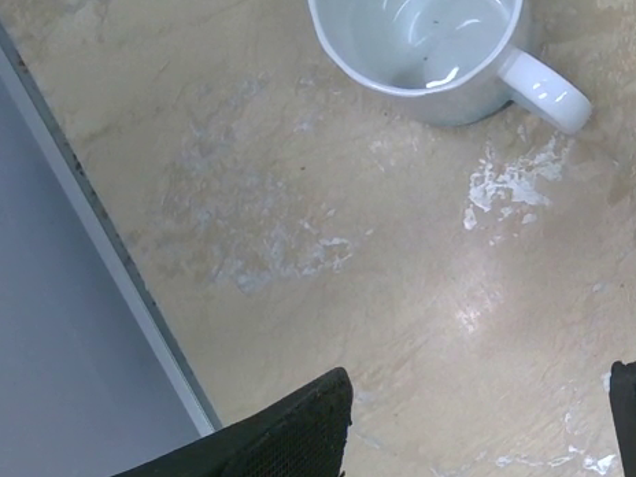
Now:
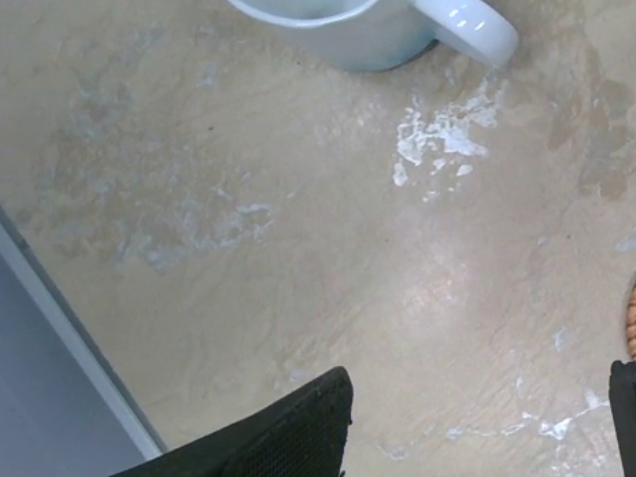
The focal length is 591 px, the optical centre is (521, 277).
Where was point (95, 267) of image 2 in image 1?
[190, 286]
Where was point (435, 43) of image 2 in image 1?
[510, 103]
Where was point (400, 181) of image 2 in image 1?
[470, 225]
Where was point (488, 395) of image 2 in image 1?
[538, 427]
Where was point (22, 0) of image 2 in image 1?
[152, 50]
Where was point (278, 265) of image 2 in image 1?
[353, 294]
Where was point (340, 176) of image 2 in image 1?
[415, 217]
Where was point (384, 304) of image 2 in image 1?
[447, 337]
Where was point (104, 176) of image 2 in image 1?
[206, 205]
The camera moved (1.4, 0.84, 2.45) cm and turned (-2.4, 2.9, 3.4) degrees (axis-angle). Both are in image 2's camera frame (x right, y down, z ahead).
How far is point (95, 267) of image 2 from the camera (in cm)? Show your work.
Same point in image 1: (190, 286)
Lens distortion: too large to triangulate
Depth ~ 30.7 cm
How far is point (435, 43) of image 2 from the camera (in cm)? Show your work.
Same point in image 1: (510, 103)
Lens distortion: small
Without the rotation = (510, 103) rotated by (2.4, -2.9, -3.4) degrees = (468, 77)
Disparity in y = 77 - 43 = 34 px
Pixels from centre = 77 - 277 = -200 px
Depth = (focal length * move down - pixels from centre * move ahead) / disparity = (591 * 0.84 - (-200) * 2.45) / 34 = (496.44 - (-490)) / 34 = 986.44 / 34 = 29.0 cm
